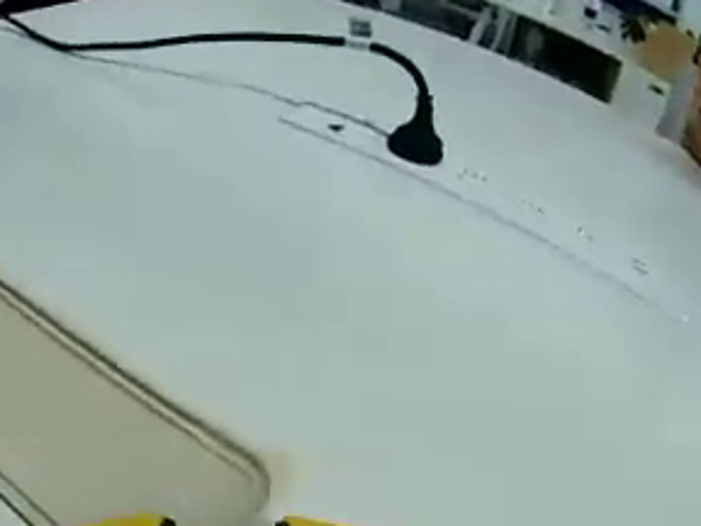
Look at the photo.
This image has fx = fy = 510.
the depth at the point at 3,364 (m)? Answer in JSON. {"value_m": 0.134}
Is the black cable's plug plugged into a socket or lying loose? Lying loose
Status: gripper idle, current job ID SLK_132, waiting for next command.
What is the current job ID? The current job ID is SLK_132.
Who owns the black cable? I can't tell from the photo who owns the cable.
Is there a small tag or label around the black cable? Yes, there is a small pale tag around the cable.
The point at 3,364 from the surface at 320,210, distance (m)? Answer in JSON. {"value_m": 0.162}
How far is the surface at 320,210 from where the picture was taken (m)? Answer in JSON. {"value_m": 0.252}
